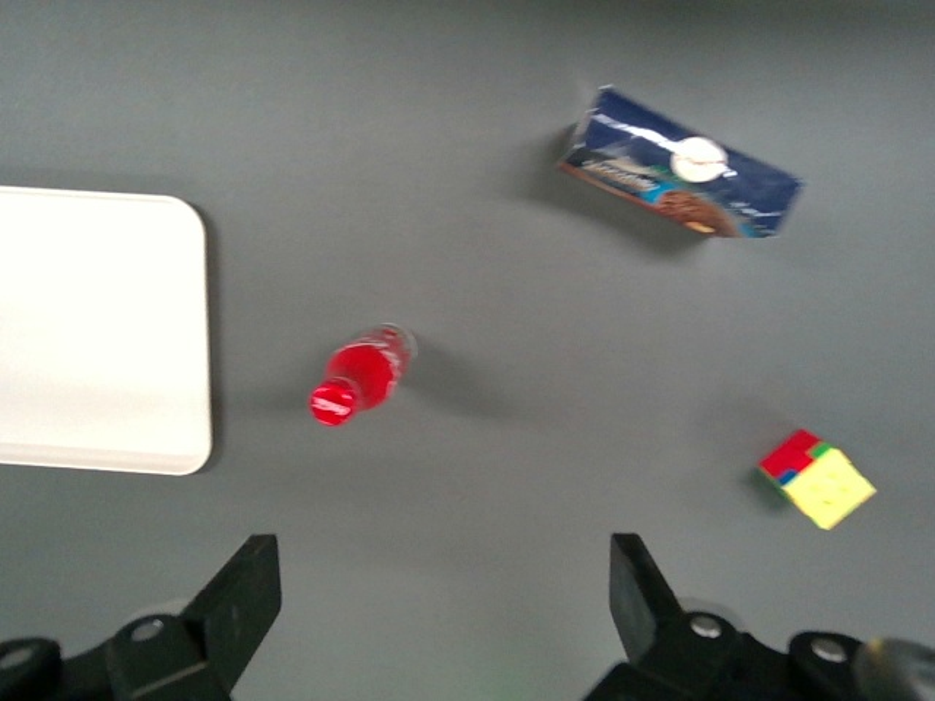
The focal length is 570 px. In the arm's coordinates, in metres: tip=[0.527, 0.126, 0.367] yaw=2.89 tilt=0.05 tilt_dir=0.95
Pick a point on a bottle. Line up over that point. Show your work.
Bottle: at (365, 371)
Going straight down, the gripper lands at: (472, 337)
Offset right in the picture ≈ -0.073 m
Offset up in the picture ≈ -0.002 m
Picture right, in the arm's axes = (cos(yaw), sin(yaw)) = (cos(2.89), sin(2.89)) = (-0.969, 0.249)
Picture up, in the arm's axes = (-sin(yaw), cos(yaw)) = (-0.249, -0.969)
Move = offset right × picture right + offset up × picture up = -0.073 × (-0.969, 0.249) + (-0.002) × (-0.249, -0.969) = (0.071, -0.016) m
New position = tip + move = (0.527, 0.126) + (0.071, -0.016) = (0.598, 0.110) m
Distance to move = √(0.071² + (-0.016)²) = 0.073 m
Lined up before the move (within 0.02 m)? 0.073 ≥ 0.02, so no
